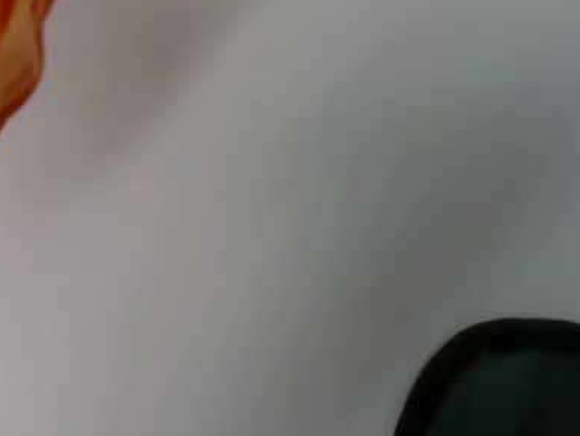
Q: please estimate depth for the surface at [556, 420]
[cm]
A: Roughly 24.0 centimeters.
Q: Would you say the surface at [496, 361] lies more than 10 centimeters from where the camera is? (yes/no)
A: yes
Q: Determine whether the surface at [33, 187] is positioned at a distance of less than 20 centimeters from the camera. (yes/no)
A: no
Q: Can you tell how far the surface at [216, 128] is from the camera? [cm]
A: Roughly 26.8 centimeters from the viewpoint.
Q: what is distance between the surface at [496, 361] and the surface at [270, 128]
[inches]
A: About 3.5 inches.
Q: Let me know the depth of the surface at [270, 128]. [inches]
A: 10.5 inches, roughly.
